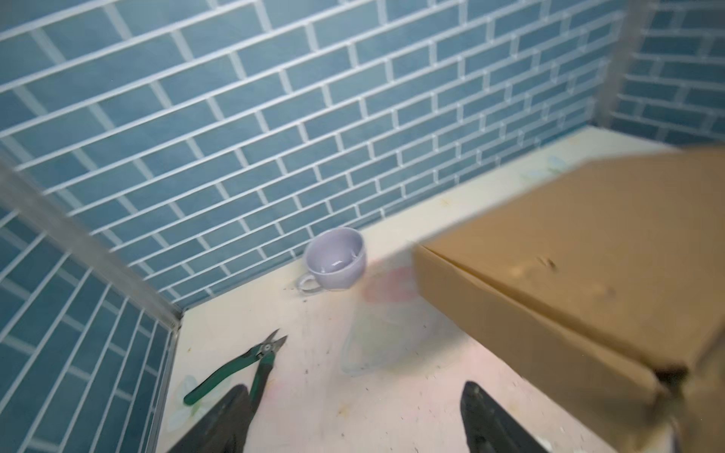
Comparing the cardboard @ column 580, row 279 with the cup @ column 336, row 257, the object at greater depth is the cup.
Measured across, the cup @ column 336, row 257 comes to 11.6 centimeters.
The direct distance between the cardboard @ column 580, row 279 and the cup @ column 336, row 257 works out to 40.9 centimeters.
